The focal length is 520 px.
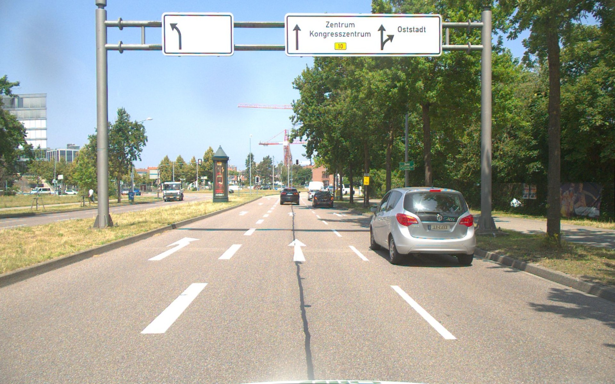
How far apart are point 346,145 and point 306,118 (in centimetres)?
949

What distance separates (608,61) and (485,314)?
5860 millimetres

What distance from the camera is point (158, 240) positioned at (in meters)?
15.1

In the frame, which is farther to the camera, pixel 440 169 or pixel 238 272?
pixel 440 169

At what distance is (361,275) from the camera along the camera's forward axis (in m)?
9.24

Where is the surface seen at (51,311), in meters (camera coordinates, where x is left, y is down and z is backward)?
(3.22, 1.44, -6.38)

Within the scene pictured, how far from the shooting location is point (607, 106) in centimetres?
2058

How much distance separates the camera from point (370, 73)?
2255 centimetres

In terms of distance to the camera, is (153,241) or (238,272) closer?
(238,272)

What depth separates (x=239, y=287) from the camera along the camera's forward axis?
8033mm

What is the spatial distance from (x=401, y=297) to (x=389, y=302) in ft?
1.45

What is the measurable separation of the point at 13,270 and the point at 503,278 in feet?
27.2

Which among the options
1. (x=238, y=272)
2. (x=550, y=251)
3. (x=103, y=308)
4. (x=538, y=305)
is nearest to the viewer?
(x=103, y=308)

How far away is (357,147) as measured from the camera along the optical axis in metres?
46.1

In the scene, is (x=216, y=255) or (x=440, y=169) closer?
(x=216, y=255)

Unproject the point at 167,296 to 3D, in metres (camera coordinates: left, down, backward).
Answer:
(2.03, 1.44, -7.24)

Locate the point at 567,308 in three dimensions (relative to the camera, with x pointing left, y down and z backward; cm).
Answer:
(-334, 150, -679)

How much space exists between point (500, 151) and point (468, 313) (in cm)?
2806

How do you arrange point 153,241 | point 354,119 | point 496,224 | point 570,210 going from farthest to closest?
point 354,119, point 570,210, point 496,224, point 153,241

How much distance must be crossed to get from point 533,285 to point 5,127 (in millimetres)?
33569

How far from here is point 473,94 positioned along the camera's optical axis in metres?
19.6

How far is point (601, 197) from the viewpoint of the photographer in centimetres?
2458

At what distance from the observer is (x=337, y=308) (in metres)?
6.61
